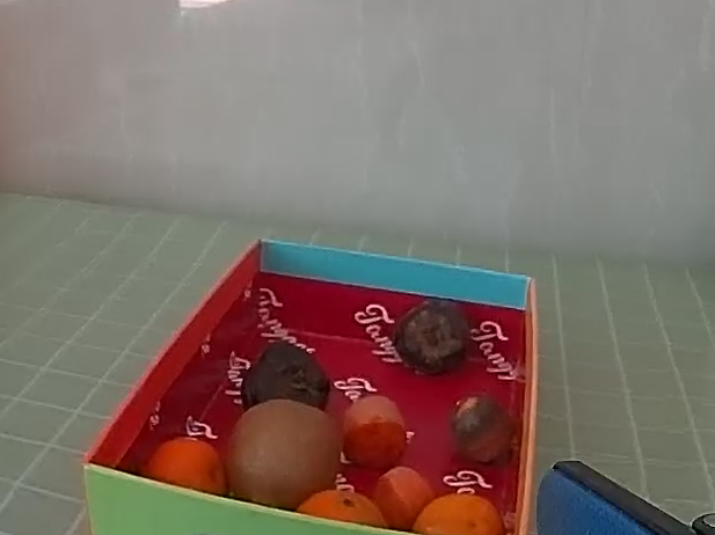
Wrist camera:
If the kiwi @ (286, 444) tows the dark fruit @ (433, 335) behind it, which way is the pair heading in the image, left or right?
left
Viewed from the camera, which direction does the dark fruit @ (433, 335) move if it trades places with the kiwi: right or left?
left
